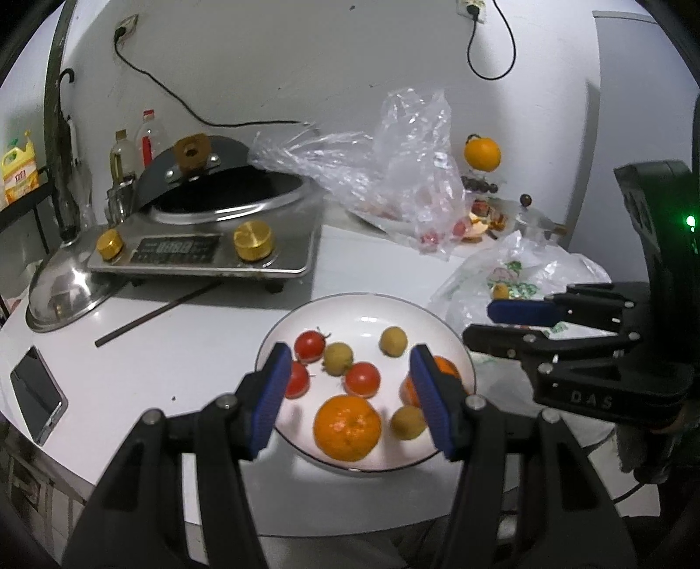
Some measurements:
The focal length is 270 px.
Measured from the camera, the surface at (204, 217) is 29.7 cm away.
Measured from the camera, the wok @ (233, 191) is 34.4 cm away.
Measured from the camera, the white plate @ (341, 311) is 26.4 cm away.
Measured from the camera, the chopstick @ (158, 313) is 26.9 cm away.
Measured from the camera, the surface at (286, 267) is 25.0 cm away.
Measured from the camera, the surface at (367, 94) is 54.8 cm away.
